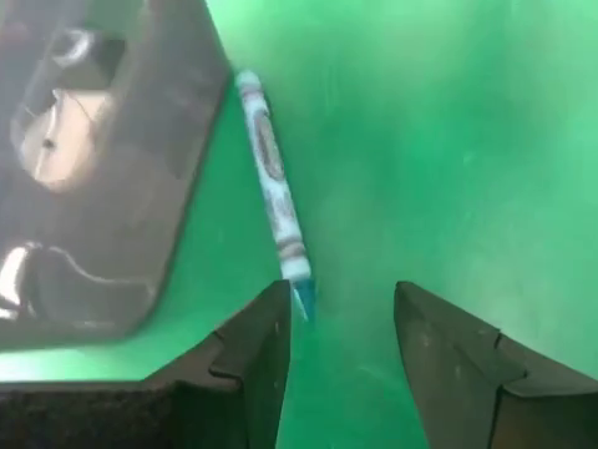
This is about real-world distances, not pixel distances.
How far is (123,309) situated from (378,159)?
0.10 meters

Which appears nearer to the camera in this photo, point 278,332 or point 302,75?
point 278,332

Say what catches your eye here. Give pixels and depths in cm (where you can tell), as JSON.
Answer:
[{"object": "crayon", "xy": [277, 198], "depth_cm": 12.6}, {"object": "mat", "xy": [503, 149], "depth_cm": 12.6}, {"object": "bin", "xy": [54, 162]}]

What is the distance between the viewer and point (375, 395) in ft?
0.36

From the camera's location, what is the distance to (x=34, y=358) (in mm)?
139

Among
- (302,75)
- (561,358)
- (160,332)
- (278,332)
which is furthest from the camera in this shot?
(302,75)

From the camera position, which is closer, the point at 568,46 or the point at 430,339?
the point at 430,339

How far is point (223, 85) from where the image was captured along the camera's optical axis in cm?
15.9

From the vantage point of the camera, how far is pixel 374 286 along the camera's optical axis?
12.1cm

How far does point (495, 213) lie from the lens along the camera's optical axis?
0.12 metres

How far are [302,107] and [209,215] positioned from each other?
0.169ft

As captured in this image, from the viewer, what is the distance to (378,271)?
4.81 inches

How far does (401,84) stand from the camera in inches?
5.61

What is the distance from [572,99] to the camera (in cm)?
12.6

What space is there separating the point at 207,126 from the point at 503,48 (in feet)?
0.36

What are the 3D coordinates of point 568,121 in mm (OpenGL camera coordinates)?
(85, 32, -124)

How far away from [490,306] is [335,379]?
4.8 centimetres

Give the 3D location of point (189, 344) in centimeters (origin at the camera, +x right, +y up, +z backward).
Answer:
(-3.4, -3.8, -12.8)
